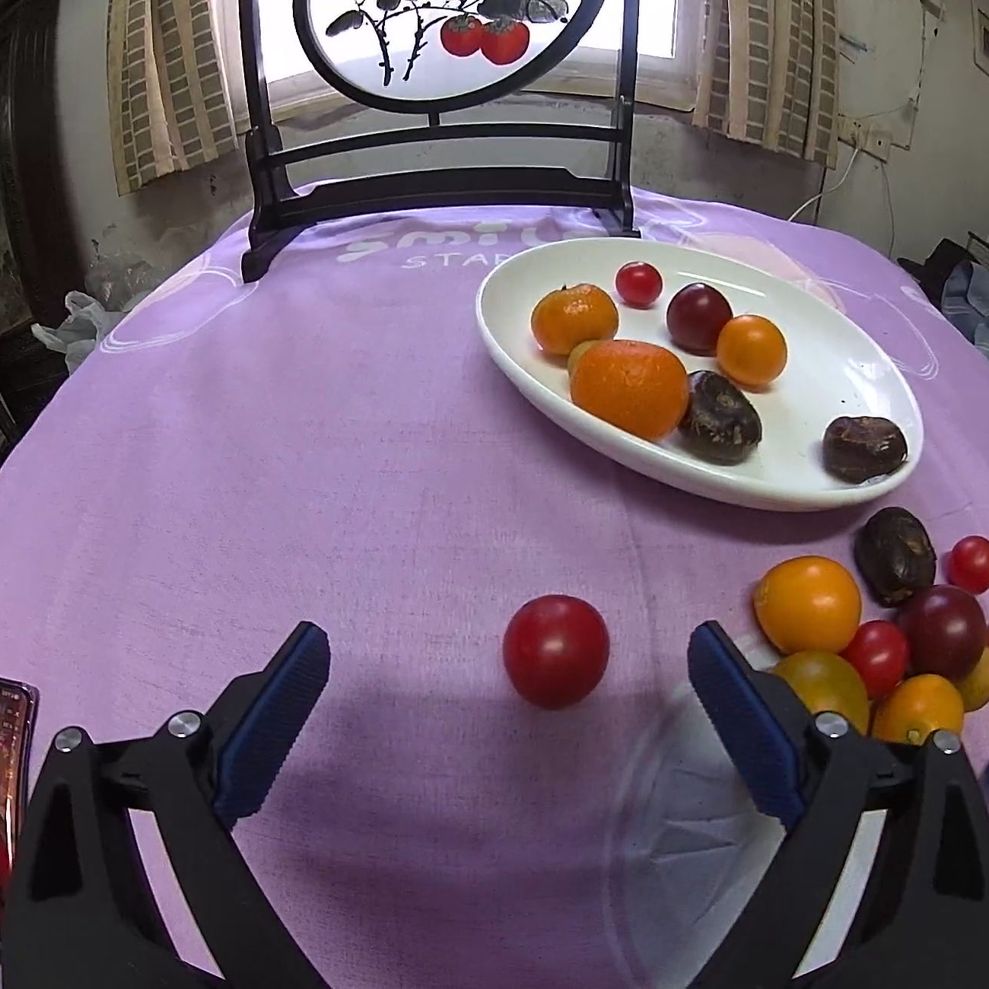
The dark red tomato @ (554, 647) has a width of 30mm.
